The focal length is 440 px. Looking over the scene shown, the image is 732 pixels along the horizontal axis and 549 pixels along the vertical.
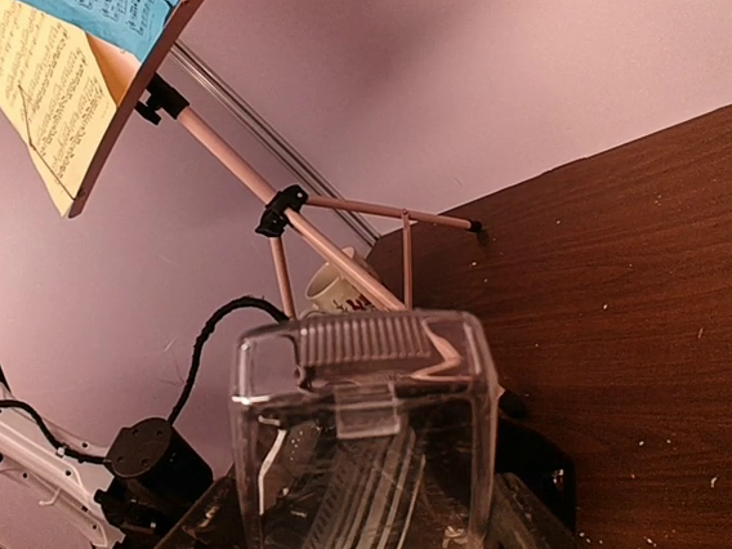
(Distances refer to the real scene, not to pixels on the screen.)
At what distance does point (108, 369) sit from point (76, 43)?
1.828 ft

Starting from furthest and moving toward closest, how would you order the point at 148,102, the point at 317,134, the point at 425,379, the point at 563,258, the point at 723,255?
the point at 317,134
the point at 563,258
the point at 148,102
the point at 723,255
the point at 425,379

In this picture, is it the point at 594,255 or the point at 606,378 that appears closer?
the point at 606,378

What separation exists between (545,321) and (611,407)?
0.14 meters

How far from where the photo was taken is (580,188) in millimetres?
537

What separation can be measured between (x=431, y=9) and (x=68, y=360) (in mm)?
819

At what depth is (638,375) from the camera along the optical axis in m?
0.30

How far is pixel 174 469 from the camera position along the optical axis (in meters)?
0.27

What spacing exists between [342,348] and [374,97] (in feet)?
2.35

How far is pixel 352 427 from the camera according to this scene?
2.63 inches

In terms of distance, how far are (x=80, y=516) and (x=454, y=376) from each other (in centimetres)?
55.8

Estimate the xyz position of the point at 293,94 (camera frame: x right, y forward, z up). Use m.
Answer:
(-0.143, 0.806, 0.354)

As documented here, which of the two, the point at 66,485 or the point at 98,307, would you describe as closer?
the point at 66,485

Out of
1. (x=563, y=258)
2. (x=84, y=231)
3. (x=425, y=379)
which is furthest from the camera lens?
(x=84, y=231)

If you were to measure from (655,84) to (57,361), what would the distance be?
1.01 meters

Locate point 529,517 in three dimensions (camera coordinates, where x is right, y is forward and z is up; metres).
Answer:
(0.029, 0.066, -0.043)

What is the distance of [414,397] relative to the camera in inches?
2.66

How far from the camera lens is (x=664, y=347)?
0.30 metres

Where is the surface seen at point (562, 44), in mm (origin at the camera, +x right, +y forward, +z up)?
(256, 475, 297)

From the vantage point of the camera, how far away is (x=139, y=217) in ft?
2.47

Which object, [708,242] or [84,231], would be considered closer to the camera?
[708,242]

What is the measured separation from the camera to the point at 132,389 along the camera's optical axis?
70.1 cm

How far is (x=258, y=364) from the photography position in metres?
0.07
